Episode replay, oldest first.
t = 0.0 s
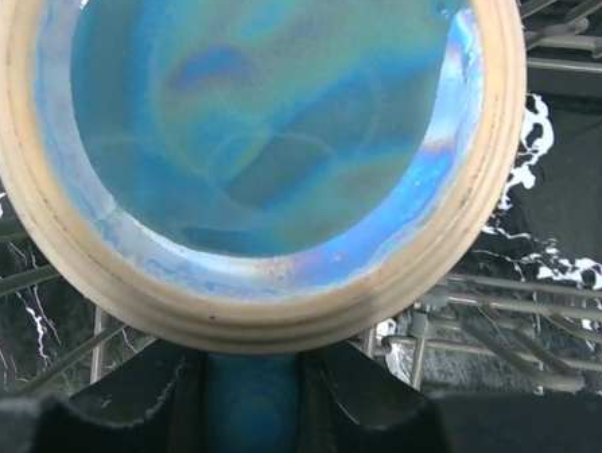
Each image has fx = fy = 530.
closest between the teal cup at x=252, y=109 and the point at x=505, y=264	The teal cup at x=252, y=109.
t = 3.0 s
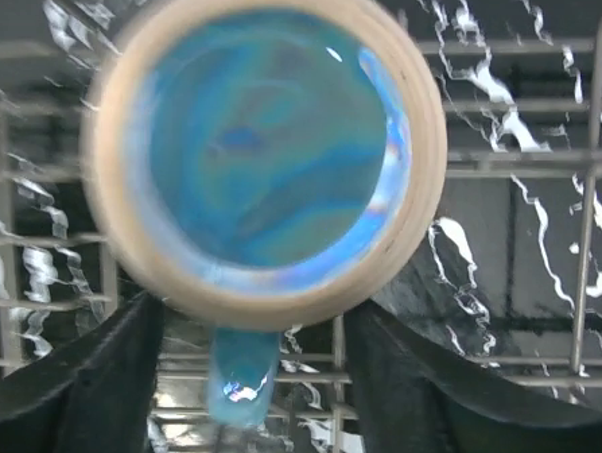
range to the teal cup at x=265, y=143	131 mm.
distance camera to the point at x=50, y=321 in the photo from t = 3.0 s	284 mm.
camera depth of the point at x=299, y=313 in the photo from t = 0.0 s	80 mm.
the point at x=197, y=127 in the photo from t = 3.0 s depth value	129 mm.
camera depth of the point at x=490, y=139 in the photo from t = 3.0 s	279 mm.
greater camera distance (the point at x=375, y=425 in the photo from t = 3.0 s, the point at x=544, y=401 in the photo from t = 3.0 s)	The point at x=375, y=425 in the photo from t = 3.0 s.
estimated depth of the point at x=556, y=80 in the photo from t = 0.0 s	250 mm.
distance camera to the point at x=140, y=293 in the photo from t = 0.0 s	77 mm.
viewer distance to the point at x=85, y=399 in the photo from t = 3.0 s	83 mm.
